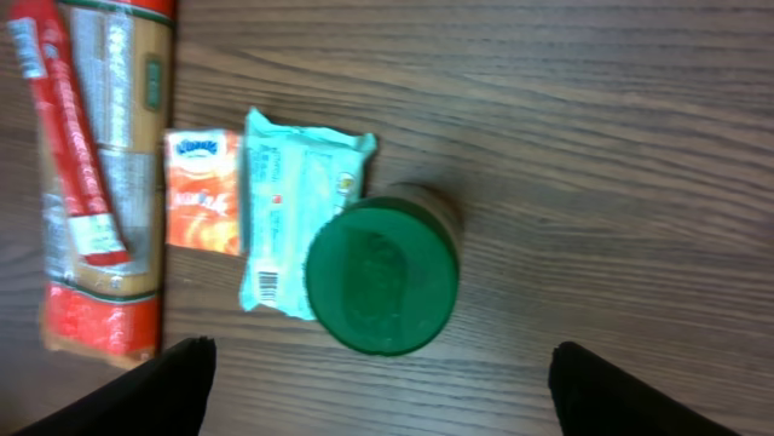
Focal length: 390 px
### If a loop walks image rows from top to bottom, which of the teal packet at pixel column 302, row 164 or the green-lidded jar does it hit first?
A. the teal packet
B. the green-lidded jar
A

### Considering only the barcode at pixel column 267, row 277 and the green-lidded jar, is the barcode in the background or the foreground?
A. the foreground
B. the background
B

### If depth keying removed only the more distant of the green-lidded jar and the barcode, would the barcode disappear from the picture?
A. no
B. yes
B

